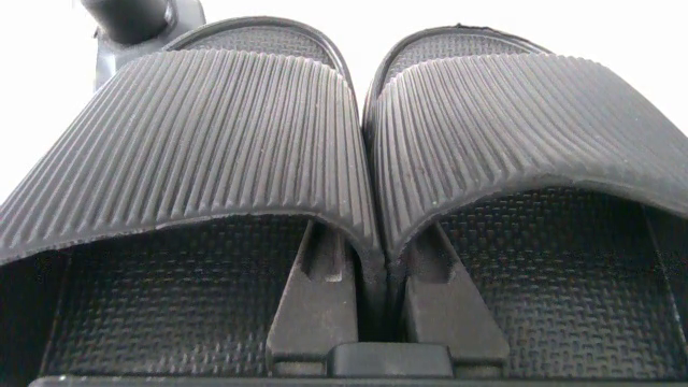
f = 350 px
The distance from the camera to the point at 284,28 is 153 mm.
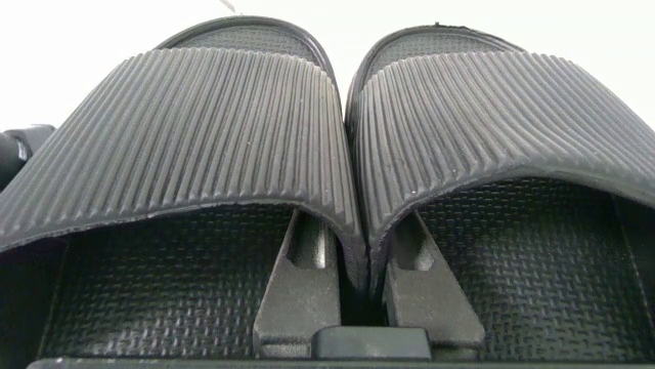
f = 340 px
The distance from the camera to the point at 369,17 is 375 mm.
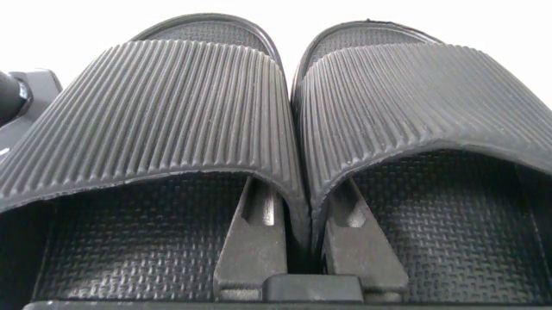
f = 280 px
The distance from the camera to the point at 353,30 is 169 mm.
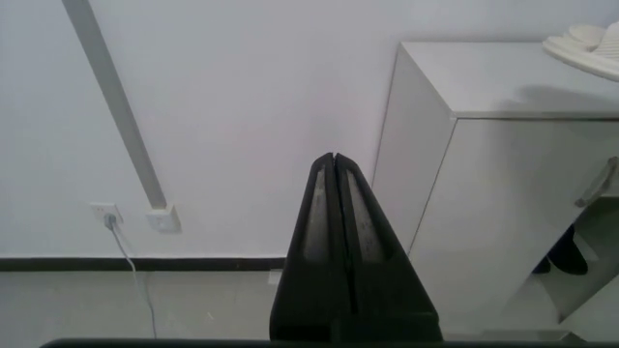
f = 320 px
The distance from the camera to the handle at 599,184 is 514 mm.
